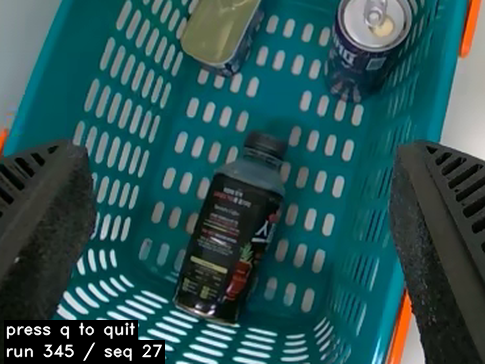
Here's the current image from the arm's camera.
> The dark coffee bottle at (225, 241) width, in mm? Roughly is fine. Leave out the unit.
59
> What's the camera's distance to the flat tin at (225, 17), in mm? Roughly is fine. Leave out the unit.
494
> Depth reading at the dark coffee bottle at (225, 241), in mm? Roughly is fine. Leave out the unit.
425
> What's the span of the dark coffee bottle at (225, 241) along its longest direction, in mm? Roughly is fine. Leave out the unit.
159
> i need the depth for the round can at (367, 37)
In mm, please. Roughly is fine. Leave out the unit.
373
